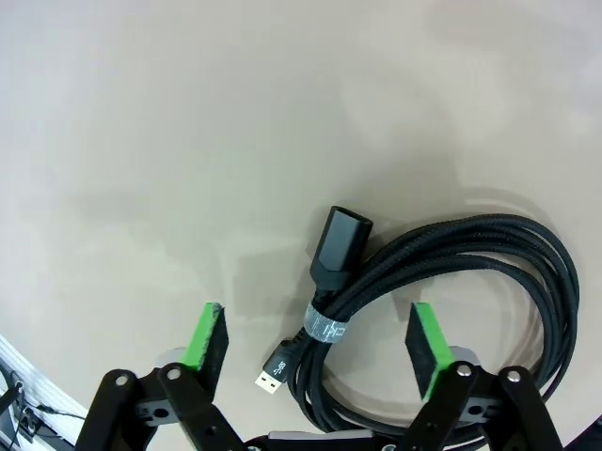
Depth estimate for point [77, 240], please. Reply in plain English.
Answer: It's roughly 166 mm from the lens.
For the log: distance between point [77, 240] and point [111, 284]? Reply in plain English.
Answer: It comes to 33 mm.
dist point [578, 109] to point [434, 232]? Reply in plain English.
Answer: That's roughly 93 mm.
